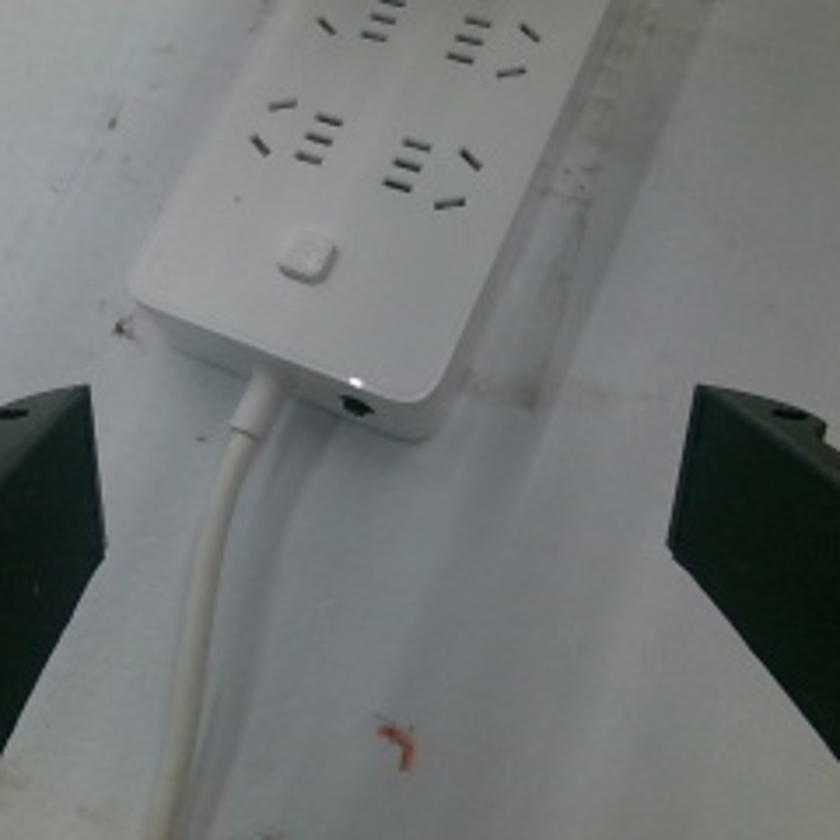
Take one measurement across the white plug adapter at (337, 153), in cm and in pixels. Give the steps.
True size ≈ 8.6 cm
Endpoints: (226, 108), (522, 227)
Size in the image = √((522 - 226)² + (227 - 108)²) = 319 px
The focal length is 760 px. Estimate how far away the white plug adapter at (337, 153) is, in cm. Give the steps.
Distance = focal length · true size / size in the image = 760 · 8.6 / 319 = 20.5 cm
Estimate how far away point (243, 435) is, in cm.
19.2
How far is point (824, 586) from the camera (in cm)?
8.0
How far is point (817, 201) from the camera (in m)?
0.205
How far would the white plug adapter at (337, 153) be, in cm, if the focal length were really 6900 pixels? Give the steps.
Distance = focal length · true size / size in the image = 6900 · 8.6 / 319 = 186.0 cm
